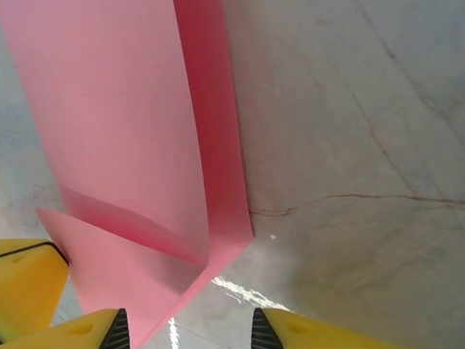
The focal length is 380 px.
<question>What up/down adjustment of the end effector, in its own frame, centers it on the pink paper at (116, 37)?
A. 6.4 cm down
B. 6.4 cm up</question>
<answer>B</answer>
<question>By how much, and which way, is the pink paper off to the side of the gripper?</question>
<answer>1.9 cm left</answer>
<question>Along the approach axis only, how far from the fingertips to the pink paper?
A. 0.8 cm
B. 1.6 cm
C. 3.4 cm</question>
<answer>C</answer>
